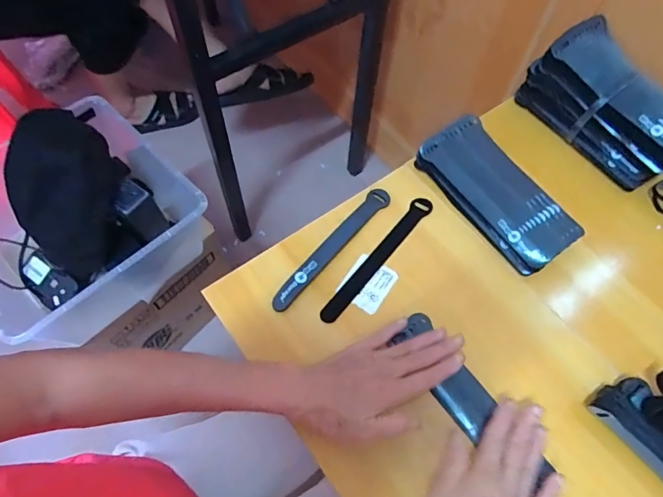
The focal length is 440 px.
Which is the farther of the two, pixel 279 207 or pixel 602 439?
pixel 279 207

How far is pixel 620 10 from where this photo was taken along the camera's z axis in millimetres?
564

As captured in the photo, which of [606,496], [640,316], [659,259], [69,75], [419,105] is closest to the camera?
[606,496]

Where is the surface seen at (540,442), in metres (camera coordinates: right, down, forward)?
(0.186, 0.172, 0.392)

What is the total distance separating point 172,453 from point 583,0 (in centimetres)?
74.7

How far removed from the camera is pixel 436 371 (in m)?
0.418

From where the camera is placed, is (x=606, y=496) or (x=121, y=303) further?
(x=121, y=303)

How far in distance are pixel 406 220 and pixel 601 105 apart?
0.918 feet

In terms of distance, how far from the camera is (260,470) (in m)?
0.483

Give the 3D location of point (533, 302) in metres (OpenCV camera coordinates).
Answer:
(0.226, 0.061, 0.494)

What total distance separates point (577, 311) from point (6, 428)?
0.533 meters

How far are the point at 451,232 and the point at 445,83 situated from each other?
2.189 ft

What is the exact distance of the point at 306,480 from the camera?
20.10 inches

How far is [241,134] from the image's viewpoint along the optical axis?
1.175 metres

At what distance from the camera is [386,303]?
0.486 meters

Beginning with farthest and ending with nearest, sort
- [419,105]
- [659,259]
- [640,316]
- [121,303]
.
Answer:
[419,105], [121,303], [659,259], [640,316]

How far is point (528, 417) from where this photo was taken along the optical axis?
1.303ft

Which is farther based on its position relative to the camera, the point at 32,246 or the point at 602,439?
the point at 32,246

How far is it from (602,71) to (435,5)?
1.577 feet

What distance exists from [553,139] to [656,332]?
28.2 centimetres

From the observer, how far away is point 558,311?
0.490m

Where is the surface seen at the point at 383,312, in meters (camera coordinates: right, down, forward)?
(0.057, 0.070, 0.480)

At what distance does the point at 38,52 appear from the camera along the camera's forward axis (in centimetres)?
122.0
